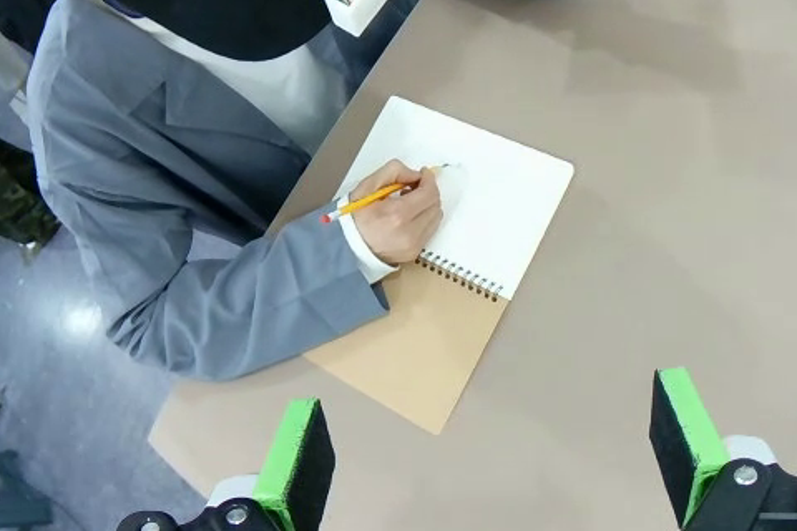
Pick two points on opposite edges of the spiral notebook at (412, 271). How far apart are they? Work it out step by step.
Real size ≈ 28.1 cm
Opposite edges: (356, 388), (482, 129)
Size in the image = sqrt((482 - 356)^2 + (388 - 129)^2) = 288 px
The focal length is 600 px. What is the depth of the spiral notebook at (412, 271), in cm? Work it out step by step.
Depth = focal length * real size / size in the image = 600 * 28.1 / 288 = 58.5 cm
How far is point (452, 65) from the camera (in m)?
0.625
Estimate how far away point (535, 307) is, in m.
0.538
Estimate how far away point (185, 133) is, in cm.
54.6
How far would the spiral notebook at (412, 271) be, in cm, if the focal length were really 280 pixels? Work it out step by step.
Depth = focal length * real size / size in the image = 280 * 28.1 / 288 = 27.3 cm
